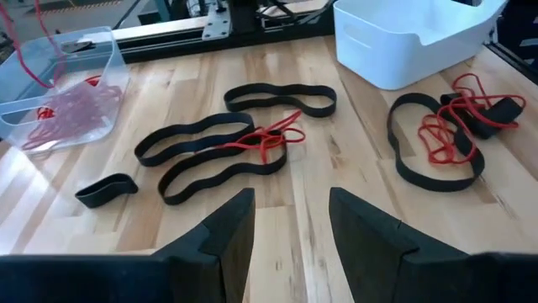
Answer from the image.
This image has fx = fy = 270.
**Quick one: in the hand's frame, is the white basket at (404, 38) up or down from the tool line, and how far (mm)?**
Up by 73mm

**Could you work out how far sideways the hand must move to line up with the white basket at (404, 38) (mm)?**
Right by 137mm

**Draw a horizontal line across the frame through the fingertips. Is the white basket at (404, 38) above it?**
Yes

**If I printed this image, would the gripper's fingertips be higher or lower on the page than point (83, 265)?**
Higher

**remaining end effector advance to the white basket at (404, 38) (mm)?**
227mm

